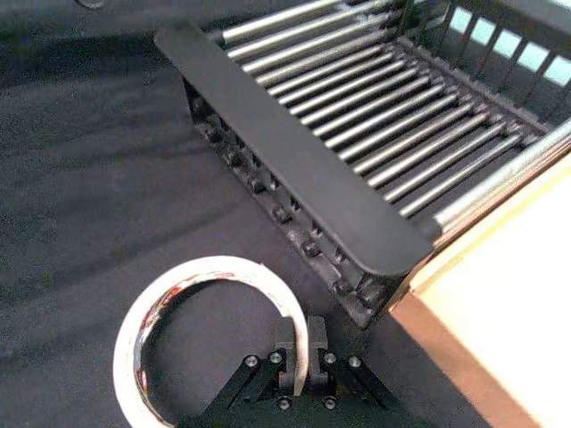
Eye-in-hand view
The depth of the surface at (123, 37) is 39.0 centimeters.
Measured from the camera, the surface at (371, 144) is 27.6 centimeters away.
Seen from the camera, the surface at (222, 135) lies at a depth of 27.8 centimeters.
A string stretched from the surface at (506, 268) to the surface at (222, 135) would measure 22.4 centimeters.
The vector from the surface at (371, 144) to the surface at (219, 316) has a length of 17.2 centimeters.
The segment joining the surface at (123, 37) and the surface at (111, 210) has a length of 24.8 centimeters.
